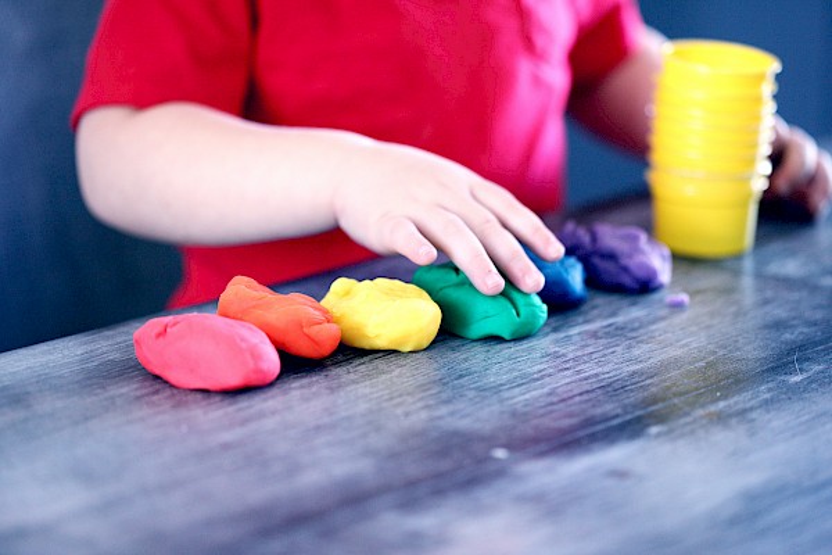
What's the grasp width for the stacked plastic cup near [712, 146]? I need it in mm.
65mm.

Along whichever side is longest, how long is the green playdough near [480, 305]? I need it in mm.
62mm.

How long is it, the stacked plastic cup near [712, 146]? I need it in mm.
117mm.

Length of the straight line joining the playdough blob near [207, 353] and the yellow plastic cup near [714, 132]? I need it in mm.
327mm.

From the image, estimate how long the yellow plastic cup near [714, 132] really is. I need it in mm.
65mm.

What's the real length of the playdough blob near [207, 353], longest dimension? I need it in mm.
63mm.

